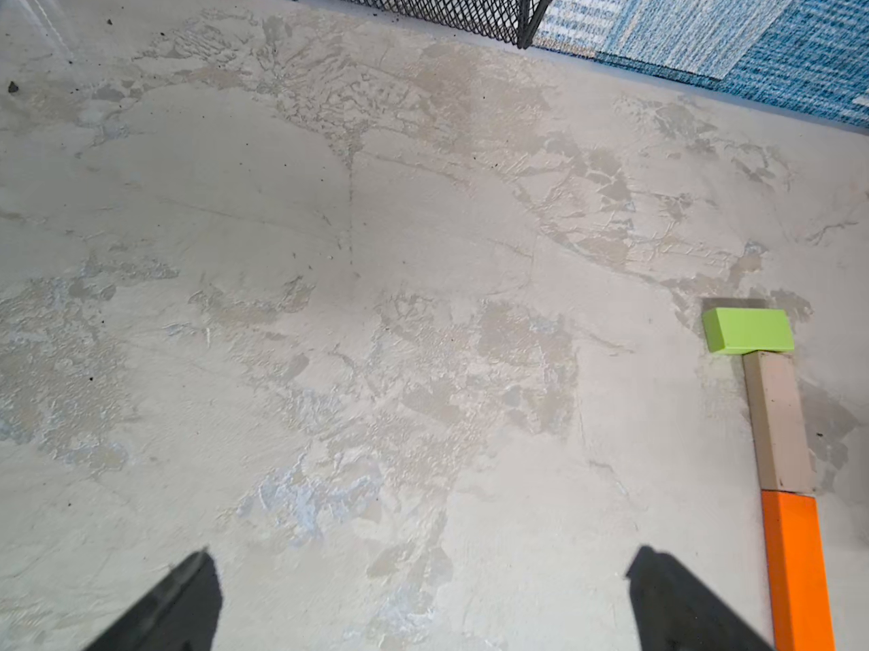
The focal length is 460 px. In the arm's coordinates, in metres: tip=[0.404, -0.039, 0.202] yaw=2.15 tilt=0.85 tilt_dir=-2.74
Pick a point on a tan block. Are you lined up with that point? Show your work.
Tan block: at (786, 471)
Where the gripper would land if it went straight down: (381, 533)
Offset right in the picture ≈ 0.269 m
Offset up in the picture ≈ 0.032 m
Picture right, in the arm's axes = (cos(yaw), sin(yaw)) = (cos(2.15), sin(2.15)) = (-0.547, 0.837)
Picture up, in the arm's axes = (-sin(yaw), cos(yaw)) = (-0.837, -0.547)
Move = offset right × picture right + offset up × picture up = 0.269 × (-0.547, 0.837) + 0.032 × (-0.837, -0.547) = (-0.174, 0.208) m
Target = tip + move = (0.404, -0.039) + (-0.174, 0.208) = (0.230, 0.169) m
Length of the move = √((-0.174)² + 0.208²) = 0.271 m
Lined up (within 0.02 m)? 0.271 ≥ 0.02, so no
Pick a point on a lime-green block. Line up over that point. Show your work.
Lime-green block: at (740, 330)
Where the gripper would land if it went straight down: (381, 533)
Offset right in the picture ≈ 0.252 m
Offset up in the picture ≈ 0.123 m
Picture right, in the arm's axes = (cos(yaw), sin(yaw)) = (cos(2.15), sin(2.15)) = (-0.547, 0.837)
Picture up, in the arm's axes = (-sin(yaw), cos(yaw)) = (-0.837, -0.547)
Move = offset right × picture right + offset up × picture up = 0.252 × (-0.547, 0.837) + 0.123 × (-0.837, -0.547) = (-0.241, 0.144) m
Target = tip + move = (0.404, -0.039) + (-0.241, 0.144) = (0.163, 0.105) m
Length of the move = √((-0.241)² + 0.144²) = 0.281 m
Lined up before the move (within 0.02 m)? 0.281 ≥ 0.02, so no
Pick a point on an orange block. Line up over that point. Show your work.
Orange block: at (795, 554)
Where the gripper would land if it went straight down: (381, 533)
Offset right in the picture ≈ 0.262 m
Offset up in the picture ≈ -0.015 m
Picture right, in the arm's axes = (cos(yaw), sin(yaw)) = (cos(2.15), sin(2.15)) = (-0.547, 0.837)
Picture up, in the arm's axes = (-sin(yaw), cos(yaw)) = (-0.837, -0.547)
Move = offset right × picture right + offset up × picture up = 0.262 × (-0.547, 0.837) + (-0.015) × (-0.837, -0.547) = (-0.131, 0.227) m
Target = tip + move = (0.404, -0.039) + (-0.131, 0.227) = (0.273, 0.188) m
Length of the move = √((-0.131)² + 0.227²) = 0.262 m
Lined up before the move (within 0.02 m)? 0.262 ≥ 0.02, so no
